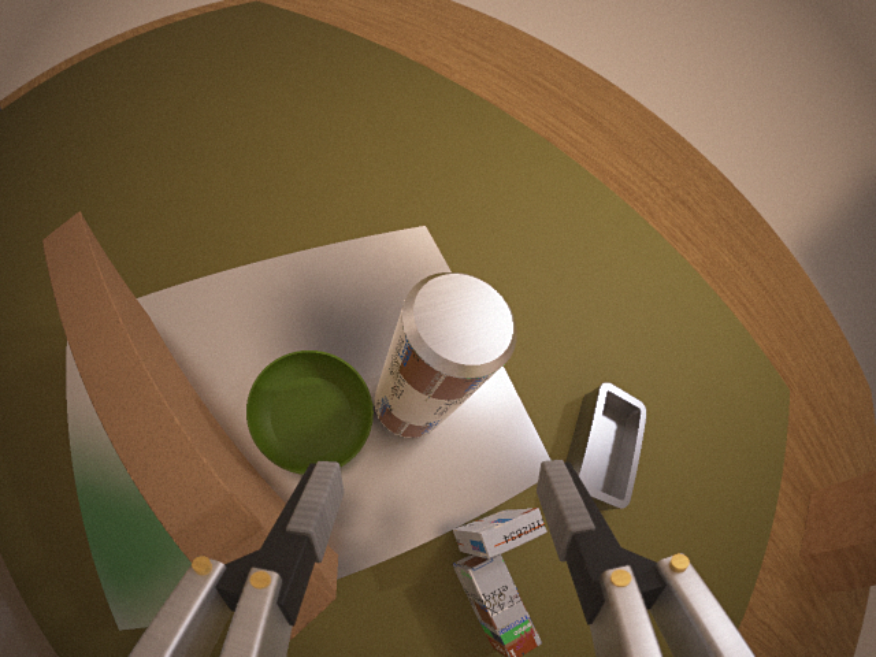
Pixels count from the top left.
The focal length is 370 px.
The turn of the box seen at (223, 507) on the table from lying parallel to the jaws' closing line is 41°.
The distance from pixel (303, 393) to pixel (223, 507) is 15cm.
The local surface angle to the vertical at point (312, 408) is 90°.
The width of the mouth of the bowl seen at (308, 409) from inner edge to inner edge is 8cm.
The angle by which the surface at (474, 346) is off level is 0°.
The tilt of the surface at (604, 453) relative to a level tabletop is 0°.
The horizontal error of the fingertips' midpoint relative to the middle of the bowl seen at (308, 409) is 8cm.
